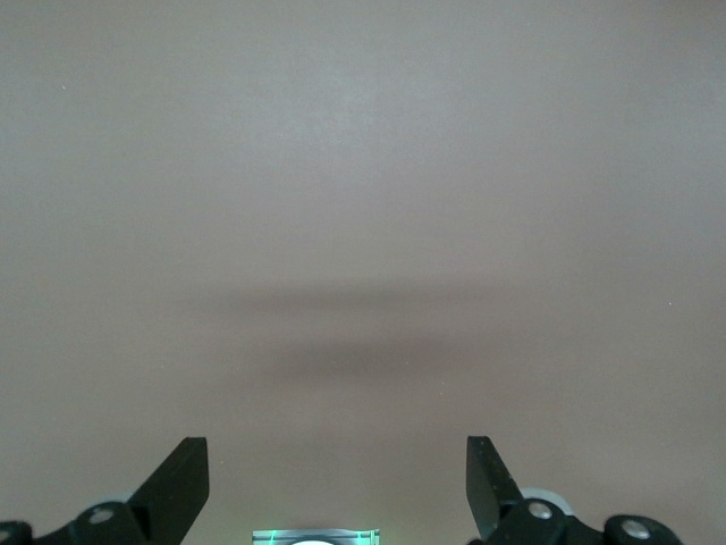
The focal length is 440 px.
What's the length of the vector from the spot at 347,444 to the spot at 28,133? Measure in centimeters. 58.2cm
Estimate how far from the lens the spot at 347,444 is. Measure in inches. 25.4in
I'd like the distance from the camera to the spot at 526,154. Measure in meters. 0.560m
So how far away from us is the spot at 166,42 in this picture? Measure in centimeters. 51.7cm
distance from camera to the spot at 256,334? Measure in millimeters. 602mm
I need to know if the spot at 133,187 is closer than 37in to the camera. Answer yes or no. yes
